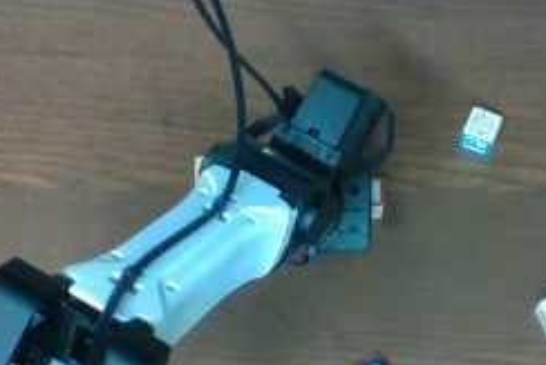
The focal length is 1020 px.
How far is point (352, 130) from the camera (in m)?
0.73
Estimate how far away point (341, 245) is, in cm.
83.2
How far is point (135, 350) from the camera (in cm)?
47.4
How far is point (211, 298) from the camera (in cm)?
58.4
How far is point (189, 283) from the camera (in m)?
0.54
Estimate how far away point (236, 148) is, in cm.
65.8
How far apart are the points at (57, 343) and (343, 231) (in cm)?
35.8
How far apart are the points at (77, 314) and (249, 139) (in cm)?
21.7
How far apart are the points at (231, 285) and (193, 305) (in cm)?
5.7
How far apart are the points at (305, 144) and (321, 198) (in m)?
0.06
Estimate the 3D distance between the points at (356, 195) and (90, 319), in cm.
37.2
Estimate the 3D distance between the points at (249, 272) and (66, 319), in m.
0.15
